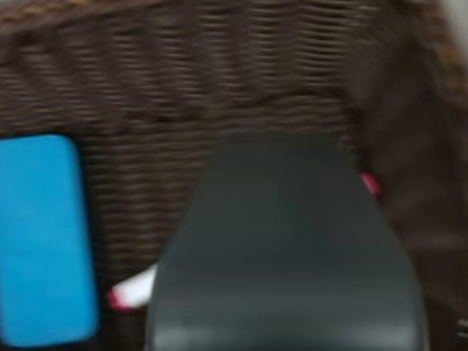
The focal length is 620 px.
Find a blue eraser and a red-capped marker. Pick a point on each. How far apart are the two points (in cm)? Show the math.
Blue eraser: at (35, 239), depth ≈ 33.4 cm
Red-capped marker: at (133, 289), depth ≈ 32.9 cm
Gap in the image plane ≈ 6.0 cm
Depth gap = 33.4 - 32.9 = 0.5 cm
Total distance = √(gap in the image plane² + depth gap²) = √(6.0² + 0.5²) = 6.0 cm
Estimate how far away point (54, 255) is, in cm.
33.3
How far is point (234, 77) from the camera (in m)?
0.32
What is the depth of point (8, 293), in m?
0.33
